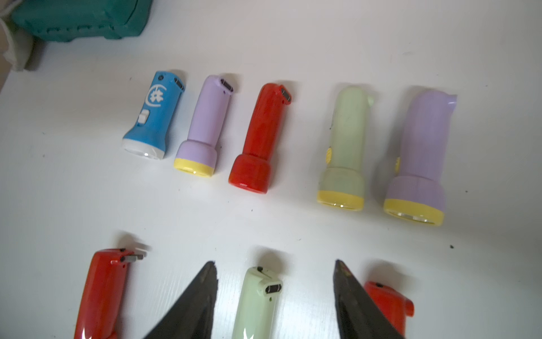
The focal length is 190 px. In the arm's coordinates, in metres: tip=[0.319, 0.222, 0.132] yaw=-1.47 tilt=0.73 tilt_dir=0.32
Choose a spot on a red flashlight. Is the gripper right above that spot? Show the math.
Red flashlight: pixel (251, 170)
Where the gripper would land: (297, 243)
Error right in the picture: about -0.046 m
Error up in the picture: about 0.073 m
Picture right, in the arm's axes = (cos(yaw), sin(yaw)) = (cos(-1.47), sin(-1.47)) = (0.101, -0.995)
Picture up, in the arm's axes = (-sin(yaw), cos(yaw)) = (0.995, 0.101)
Move = error right * picture right + error up * picture up = -0.046 * (0.101, -0.995) + 0.073 * (0.995, 0.101) = (0.068, 0.053) m
New position = tip + move = (0.319, 0.222) + (0.068, 0.053) = (0.387, 0.275) m
Length of the move = sqrt(0.068^2 + 0.053^2) = 0.086 m
Lined up (within 0.02 m)? 0.086 >= 0.02, so no
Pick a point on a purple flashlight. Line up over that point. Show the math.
Purple flashlight: pixel (194, 161)
Where the gripper would land: (297, 243)
Error right in the picture: about -0.115 m
Error up in the picture: about 0.085 m
Picture right, in the arm's axes = (cos(yaw), sin(yaw)) = (cos(-1.47), sin(-1.47)) = (0.101, -0.995)
Picture up, in the arm's axes = (-sin(yaw), cos(yaw)) = (0.995, 0.101)
Move = error right * picture right + error up * picture up = -0.115 * (0.101, -0.995) + 0.085 * (0.995, 0.101) = (0.073, 0.123) m
New position = tip + move = (0.319, 0.222) + (0.073, 0.123) = (0.392, 0.345) m
Length of the move = sqrt(0.073^2 + 0.123^2) = 0.143 m
Lined up already (within 0.02 m)? 0.143 >= 0.02, so no
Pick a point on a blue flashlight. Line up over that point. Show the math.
Blue flashlight: pixel (144, 140)
Where the gripper would land: (297, 243)
Error right in the picture: about -0.190 m
Error up in the picture: about 0.114 m
Picture right, in the arm's axes = (cos(yaw), sin(yaw)) = (cos(-1.47), sin(-1.47)) = (0.101, -0.995)
Picture up, in the arm's axes = (-sin(yaw), cos(yaw)) = (0.995, 0.101)
Move = error right * picture right + error up * picture up = -0.190 * (0.101, -0.995) + 0.114 * (0.995, 0.101) = (0.094, 0.201) m
New position = tip + move = (0.319, 0.222) + (0.094, 0.201) = (0.413, 0.423) m
Length of the move = sqrt(0.094^2 + 0.201^2) = 0.222 m
Lined up already (within 0.02 m)? 0.222 >= 0.02, so no
